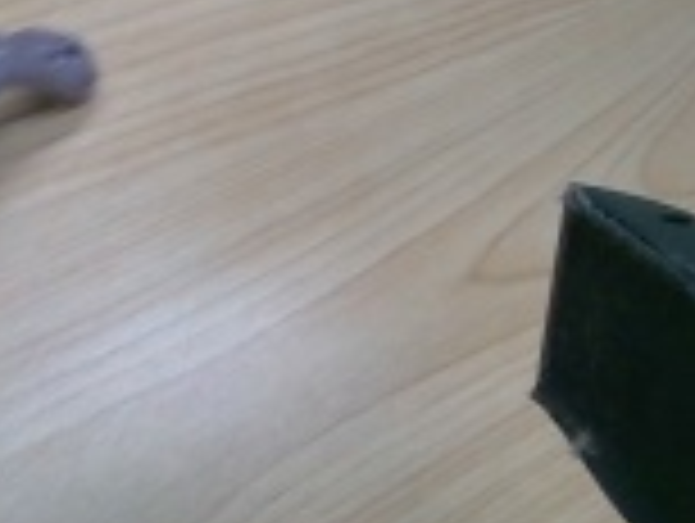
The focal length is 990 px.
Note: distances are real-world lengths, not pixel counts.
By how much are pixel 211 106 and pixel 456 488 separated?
0.09 metres

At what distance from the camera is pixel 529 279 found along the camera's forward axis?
0.613 ft

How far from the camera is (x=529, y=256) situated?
190 millimetres

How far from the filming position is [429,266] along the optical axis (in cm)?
18.3

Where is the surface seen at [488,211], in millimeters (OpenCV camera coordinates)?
(25, -10, 195)

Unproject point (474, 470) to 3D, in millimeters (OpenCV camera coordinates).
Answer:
(18, 32, 161)

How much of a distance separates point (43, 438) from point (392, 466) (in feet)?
0.17

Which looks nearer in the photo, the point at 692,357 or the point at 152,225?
the point at 692,357

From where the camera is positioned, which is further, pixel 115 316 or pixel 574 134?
pixel 574 134

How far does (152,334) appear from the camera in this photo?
160mm

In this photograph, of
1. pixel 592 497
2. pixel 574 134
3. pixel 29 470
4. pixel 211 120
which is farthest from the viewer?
pixel 574 134

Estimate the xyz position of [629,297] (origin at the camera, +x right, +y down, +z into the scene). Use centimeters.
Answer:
(2.4, 0.3, 9.3)

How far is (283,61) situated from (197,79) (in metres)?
0.02

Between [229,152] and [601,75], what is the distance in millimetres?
88

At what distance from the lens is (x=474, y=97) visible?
21.3 cm

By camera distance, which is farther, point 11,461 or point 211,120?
point 211,120

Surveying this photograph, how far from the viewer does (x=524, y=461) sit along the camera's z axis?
0.540 feet

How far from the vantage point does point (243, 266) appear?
0.17m

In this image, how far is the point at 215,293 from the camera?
0.552 ft

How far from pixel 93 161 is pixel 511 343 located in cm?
8.0

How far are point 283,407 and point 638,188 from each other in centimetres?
9.0

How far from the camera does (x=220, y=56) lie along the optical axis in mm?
203

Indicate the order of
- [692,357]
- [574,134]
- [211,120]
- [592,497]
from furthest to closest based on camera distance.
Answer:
[574,134], [211,120], [592,497], [692,357]
